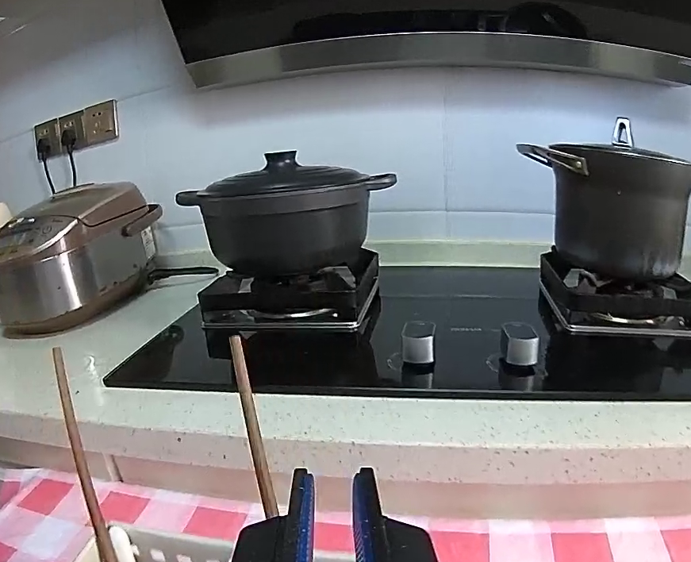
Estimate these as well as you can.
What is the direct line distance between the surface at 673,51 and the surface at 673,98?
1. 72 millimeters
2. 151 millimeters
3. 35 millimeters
2. 151 millimeters
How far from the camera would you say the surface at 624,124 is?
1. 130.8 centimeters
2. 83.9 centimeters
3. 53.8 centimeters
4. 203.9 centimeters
3. 53.8 centimeters
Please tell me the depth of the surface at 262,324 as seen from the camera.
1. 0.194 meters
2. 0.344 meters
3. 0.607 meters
3. 0.607 meters
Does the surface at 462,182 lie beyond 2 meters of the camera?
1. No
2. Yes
1. No
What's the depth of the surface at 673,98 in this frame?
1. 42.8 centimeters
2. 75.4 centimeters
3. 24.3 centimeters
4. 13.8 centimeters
2. 75.4 centimeters
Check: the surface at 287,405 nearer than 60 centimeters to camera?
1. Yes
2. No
1. Yes
